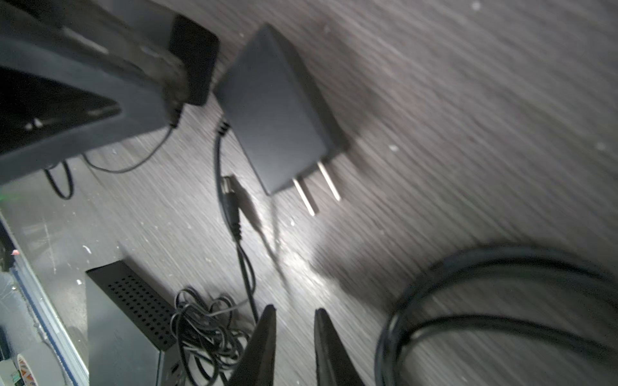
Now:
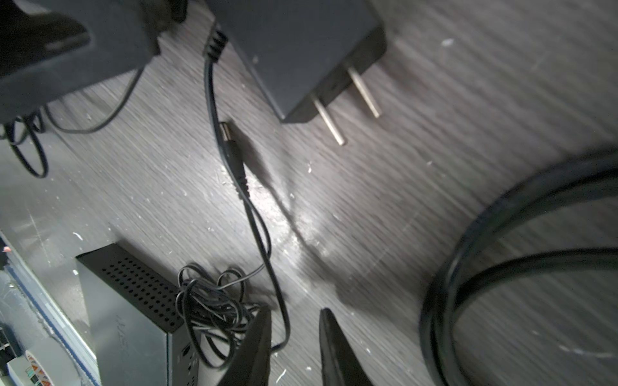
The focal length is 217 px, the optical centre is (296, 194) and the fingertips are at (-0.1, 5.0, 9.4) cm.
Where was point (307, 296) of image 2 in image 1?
[285, 328]
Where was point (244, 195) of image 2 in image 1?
[236, 240]
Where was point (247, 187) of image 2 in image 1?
[240, 231]
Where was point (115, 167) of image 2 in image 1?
[131, 196]
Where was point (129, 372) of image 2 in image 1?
[119, 384]
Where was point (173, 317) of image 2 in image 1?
[166, 335]
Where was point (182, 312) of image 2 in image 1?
[176, 332]
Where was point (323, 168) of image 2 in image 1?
[303, 223]
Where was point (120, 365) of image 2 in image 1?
[111, 378]
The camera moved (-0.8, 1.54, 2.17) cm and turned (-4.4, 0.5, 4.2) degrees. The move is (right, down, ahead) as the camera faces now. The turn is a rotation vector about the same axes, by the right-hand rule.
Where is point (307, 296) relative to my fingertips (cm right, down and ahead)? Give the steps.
Match in image 1: (285, 328)
Lens distortion: small
Corrected for the turn = (285, 328) rotated by (4.4, -0.5, -4.2) degrees = (292, 307)
Disparity in x = 292 − 307 = -15 px
Pixels from centre = 292 − 296 = -4 px
Depth = (focal length × move right − pixels from centre × move ahead) ÷ disparity = (217 × (-0.8) − (-4) × 2.17) ÷ (-15) = (-173.6 − (-8.68)) ÷ (-15) = -164.92 ÷ (-15) = 11.0 cm
Right of the camera ≈ 0.6 cm
Down from the camera ≈ 4.8 cm
Offset = (right, down, depth) − fingertips = (0.6, 4.8, 11.0) − (-0.1, 5.0, 9.4) = (0.7, -0.2, 1.6) cm
Between the fingers? maybe
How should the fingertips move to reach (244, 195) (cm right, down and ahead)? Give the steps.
Match in image 1: (236, 240)
Lens distortion: small, but non-square pixels can throw off triangulation
Depth by eye ≈ 9.7 cm
Right of the camera = (x − centre x) × depth ÷ focal length = (244 − 296) × 9.7 ÷ 217 = -2.3 cm
Down from the camera = (y − centre y) × depth ÷ focal length = (195 − 194) × 9.7 ÷ 217 = 0.0 cm
Offset = (right, down, depth) − fingertips = (-2.3, 0.0, 9.7) − (-0.1, 5.0, 9.4) = (-2.2, -5.0, 0.3) cm
Between the fingers? no
